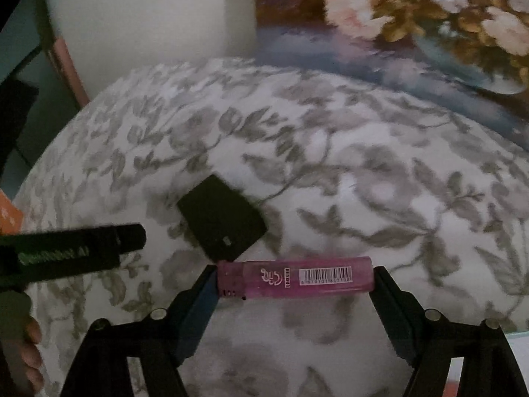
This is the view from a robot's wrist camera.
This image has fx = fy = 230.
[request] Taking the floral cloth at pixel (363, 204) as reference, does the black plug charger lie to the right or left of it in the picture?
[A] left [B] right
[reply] [A] left
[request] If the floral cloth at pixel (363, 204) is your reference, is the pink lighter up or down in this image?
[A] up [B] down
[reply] [B] down
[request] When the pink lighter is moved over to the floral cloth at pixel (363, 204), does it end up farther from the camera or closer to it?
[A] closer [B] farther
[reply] [B] farther
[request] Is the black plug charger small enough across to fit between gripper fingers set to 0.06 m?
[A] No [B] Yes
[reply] [B] Yes
